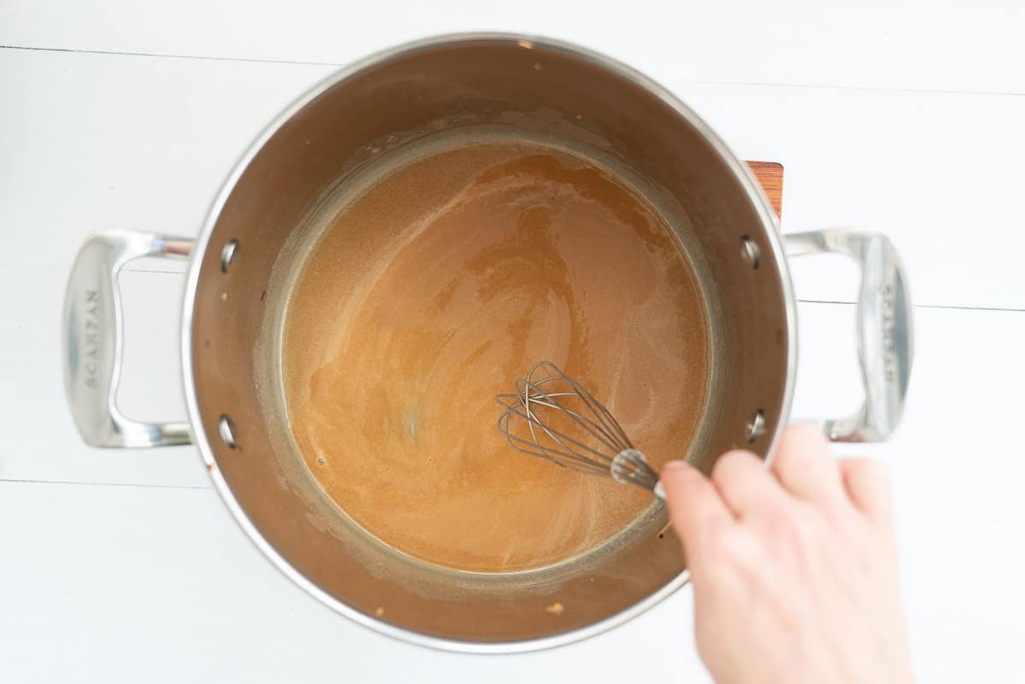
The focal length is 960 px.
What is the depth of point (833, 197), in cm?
47.4
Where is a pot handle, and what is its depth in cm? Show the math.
Pixel: (106, 339)
Edges: (108, 446), (109, 231)
Apparent size = √((109 − 108)² + (446 − 231)²) = 215 px
True size ≈ 8.1 cm
Distance from the camera = focal length × true size ÷ apparent size = 960 × 8.1 ÷ 215 = 36.2 cm
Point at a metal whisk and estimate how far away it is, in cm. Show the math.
Pixel: (571, 428)
Edges: (501, 394), (663, 490)
Apparent size = √((663 − 501)² + (490 − 394)²) = 188 px
True size ≈ 8.9 cm
Distance from the camera = focal length × true size ÷ apparent size = 960 × 8.9 ÷ 188 = 45.4 cm
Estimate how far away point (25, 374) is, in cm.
47.5
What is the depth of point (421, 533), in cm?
45.2
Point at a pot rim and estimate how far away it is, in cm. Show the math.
Pixel: (206, 237)
Edges: (309, 591), (632, 67)
Apparent size = √((632 − 309)² + (591 − 67)²) = 616 px
True size ≈ 23.3 cm
Distance from the camera = focal length × true size ÷ apparent size = 960 × 23.3 ÷ 616 = 36.3 cm
